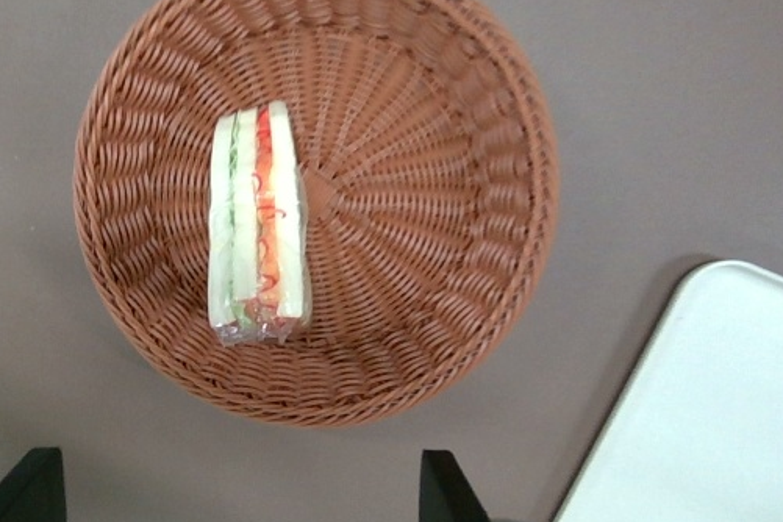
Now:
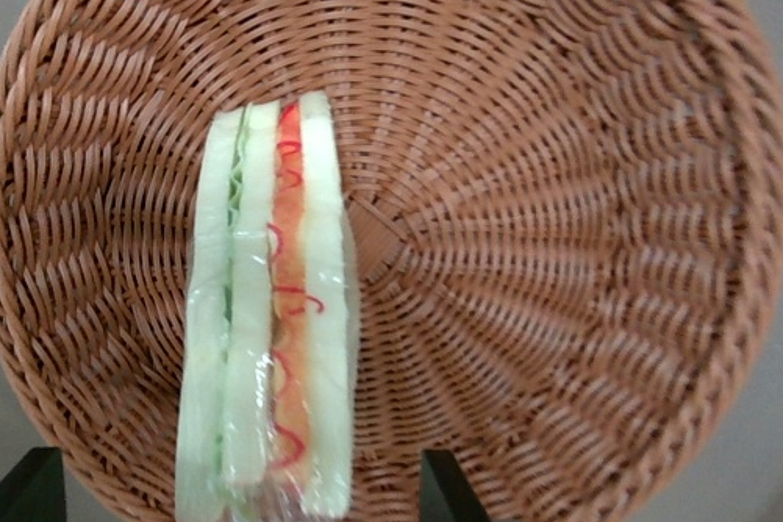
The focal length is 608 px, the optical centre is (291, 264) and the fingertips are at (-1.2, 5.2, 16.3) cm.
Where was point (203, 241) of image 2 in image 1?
[216, 186]
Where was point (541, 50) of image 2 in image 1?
[415, 69]
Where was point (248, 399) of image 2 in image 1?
[246, 260]
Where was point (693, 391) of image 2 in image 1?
[517, 267]
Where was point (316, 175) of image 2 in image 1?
[279, 146]
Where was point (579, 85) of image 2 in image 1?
[441, 88]
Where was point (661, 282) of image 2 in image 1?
[500, 206]
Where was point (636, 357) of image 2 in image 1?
[491, 255]
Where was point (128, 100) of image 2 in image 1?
[164, 114]
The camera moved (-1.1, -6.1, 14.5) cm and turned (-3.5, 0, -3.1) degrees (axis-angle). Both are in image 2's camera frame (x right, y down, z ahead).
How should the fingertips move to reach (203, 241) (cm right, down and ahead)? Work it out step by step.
Match in image 1: (216, 186)
Lens distortion: small
Corrected for the turn = (216, 186) rotated by (3.5, 0, 3.1) degrees = (221, 144)
Parallax in y = 144 - 241 = -97 px
Pixels from centre = 144 - 264 = -120 px
Depth = (focal length * move down - pixels from centre * move ahead) / parallax = (608 * (-6.1) - (-120) * 14.5) / (-97) = (-3708.8 - (-1740)) / (-97) = -1968.8 / (-97) = 20.3 cm
Right of the camera = (x - centre x) * depth / focal length = (203 - 291) * 20.3 / 608 = -2.9 cm
Down from the camera = (y - centre y) * depth / focal length = (241 - 264) * 20.3 / 608 = -0.8 cm
Offset = (right, down, depth) - fingertips = (-2.9, -0.8, 20.3) - (-1.2, 5.2, 16.3) = (-1.7, -6.0, 4.0) cm
Would closing now pinch that exact spot? no
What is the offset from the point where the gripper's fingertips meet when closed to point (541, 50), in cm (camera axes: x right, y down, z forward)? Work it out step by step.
Match in image 1: (415, 69)
Lens distortion: small
Corrected for the turn = (415, 69) rotated by (3.5, 0, 3.1) degrees = (429, 34)
Parallax in x = 429 - 541 = -112 px
Pixels from centre = 429 - 291 = 138 px
Depth = (focal length * move right - pixels from centre * move ahead) / parallax = (608 * (-1.1) - 138 * 14.5) / (-112) = (-668.8 - 2001) / (-112) = -2669.8 / (-112) = 23.8 cm
Right of the camera = (x - centre x) * depth / focal length = (541 - 291) * 23.8 / 608 = 9.8 cm
Down from the camera = (y - centre y) * depth / focal length = (50 - 264) * 23.8 / 608 = -8.4 cm
Offset = (right, down, depth) - fingertips = (9.8, -8.4, 23.8) - (-1.2, 5.2, 16.3) = (11.0, -13.6, 7.5) cm
Would closing now pinch that exact spot? no
